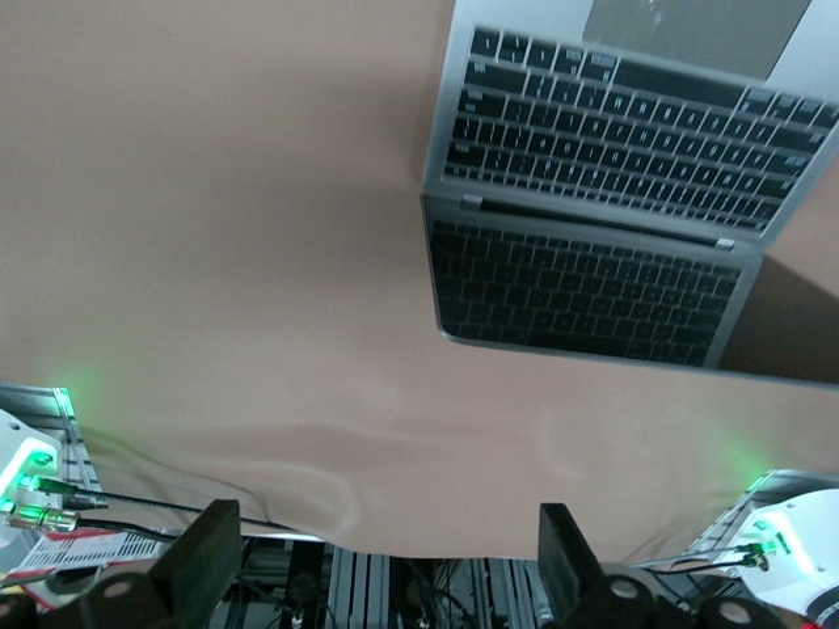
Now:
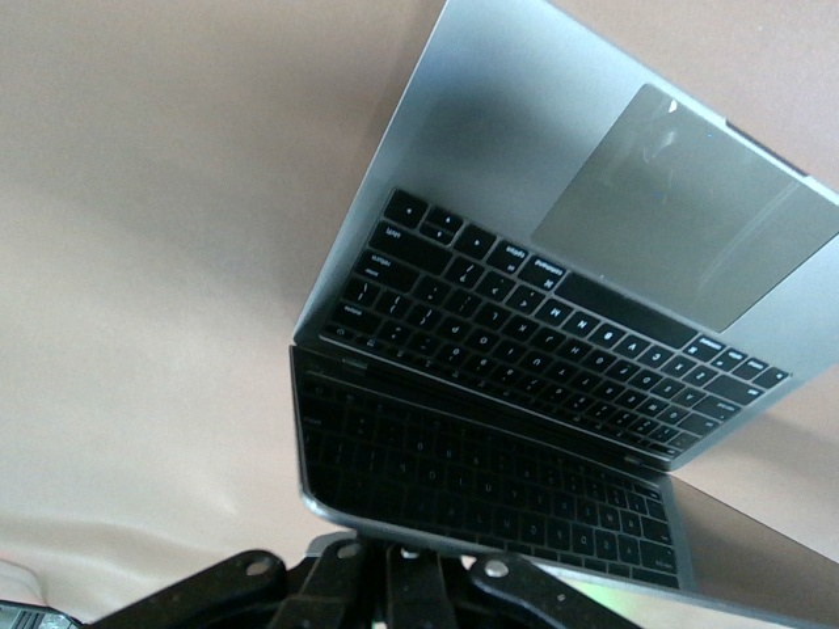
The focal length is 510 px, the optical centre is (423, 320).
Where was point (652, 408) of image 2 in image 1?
[727, 180]
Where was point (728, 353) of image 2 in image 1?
[780, 99]
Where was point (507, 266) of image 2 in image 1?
[571, 68]
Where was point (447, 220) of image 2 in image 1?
[517, 41]
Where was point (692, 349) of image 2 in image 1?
[745, 105]
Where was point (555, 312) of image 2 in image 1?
[618, 102]
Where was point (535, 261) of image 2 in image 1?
[591, 58]
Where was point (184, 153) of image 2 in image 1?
[325, 49]
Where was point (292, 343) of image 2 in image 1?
[422, 193]
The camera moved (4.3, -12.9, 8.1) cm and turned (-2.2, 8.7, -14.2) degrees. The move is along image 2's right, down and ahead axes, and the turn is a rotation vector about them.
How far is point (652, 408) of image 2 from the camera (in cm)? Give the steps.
In image 1: (727, 180)
Lens distortion: small
Without the rotation = (727, 180) rotated by (2.2, -8.7, 14.2) degrees = (657, 235)
Disparity in y = 235 - 408 = -173 px
Pixels from centre = 235 - 320 = -85 px
Depth = (focal length · move down - pixels from centre · move ahead) / disparity = (510 · (-12.9) - (-85) · 8.1) / (-173) = (-6579 - (-688.5)) / (-173) = -5890.5 / (-173) = 34.0 cm
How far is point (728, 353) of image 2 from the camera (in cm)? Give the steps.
In image 1: (780, 99)
Lens distortion: small
Without the rotation = (780, 99) rotated by (2.2, -8.7, 14.2) degrees = (720, 176)
Disparity in y = 176 - 353 = -177 px
Pixels from centre = 176 - 320 = -144 px
Depth = (focal length · move down - pixels from centre · move ahead) / disparity = (510 · (-12.9) - (-144) · 8.1) / (-177) = (-6579 - (-1166.4)) / (-177) = -5412.6 / (-177) = 30.6 cm
